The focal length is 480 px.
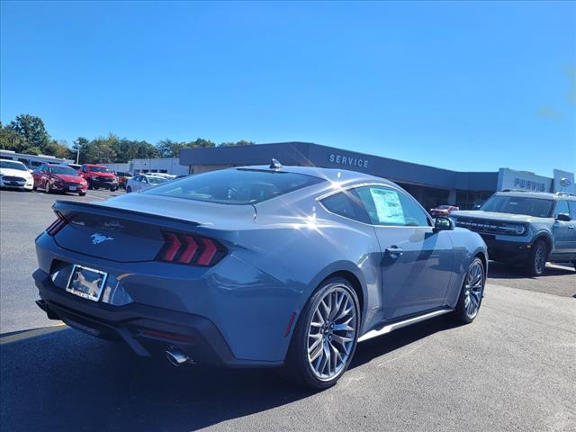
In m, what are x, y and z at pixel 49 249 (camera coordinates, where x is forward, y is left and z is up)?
(3.19, 1.59, -0.22)

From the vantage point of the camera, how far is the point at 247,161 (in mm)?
40000

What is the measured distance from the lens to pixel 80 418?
2785 millimetres

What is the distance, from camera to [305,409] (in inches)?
121

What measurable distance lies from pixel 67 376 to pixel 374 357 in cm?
244

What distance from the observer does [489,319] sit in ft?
19.0

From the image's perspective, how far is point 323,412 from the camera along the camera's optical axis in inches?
120

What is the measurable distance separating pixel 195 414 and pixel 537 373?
2930 millimetres

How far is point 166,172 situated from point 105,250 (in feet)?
225

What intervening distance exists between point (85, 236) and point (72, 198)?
20.1 meters

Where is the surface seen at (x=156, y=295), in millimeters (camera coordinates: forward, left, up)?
(2658, 732, -442)

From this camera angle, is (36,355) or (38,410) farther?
(36,355)

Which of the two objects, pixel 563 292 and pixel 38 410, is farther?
pixel 563 292

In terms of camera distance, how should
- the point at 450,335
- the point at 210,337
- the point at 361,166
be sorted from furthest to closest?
the point at 361,166, the point at 450,335, the point at 210,337

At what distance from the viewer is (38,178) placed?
25234 millimetres

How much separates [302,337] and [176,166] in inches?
2563

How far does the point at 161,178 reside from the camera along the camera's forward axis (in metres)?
30.1

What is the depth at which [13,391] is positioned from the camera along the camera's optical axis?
3.13 metres

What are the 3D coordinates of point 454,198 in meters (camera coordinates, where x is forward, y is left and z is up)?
(50.28, -17.43, 1.84)

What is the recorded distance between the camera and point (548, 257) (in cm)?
1059

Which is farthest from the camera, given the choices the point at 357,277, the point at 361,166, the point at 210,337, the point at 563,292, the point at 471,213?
the point at 361,166

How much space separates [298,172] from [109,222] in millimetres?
1698

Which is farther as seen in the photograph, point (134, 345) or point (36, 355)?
point (36, 355)
